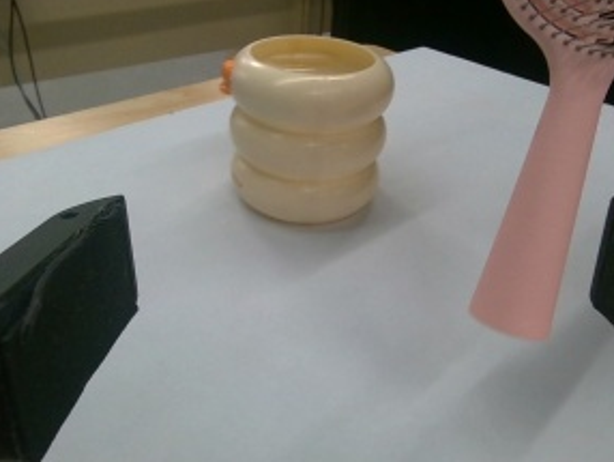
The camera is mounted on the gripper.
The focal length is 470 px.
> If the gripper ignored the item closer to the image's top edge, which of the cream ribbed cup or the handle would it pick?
the handle
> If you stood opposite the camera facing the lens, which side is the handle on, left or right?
left
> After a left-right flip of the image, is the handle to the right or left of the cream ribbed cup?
left
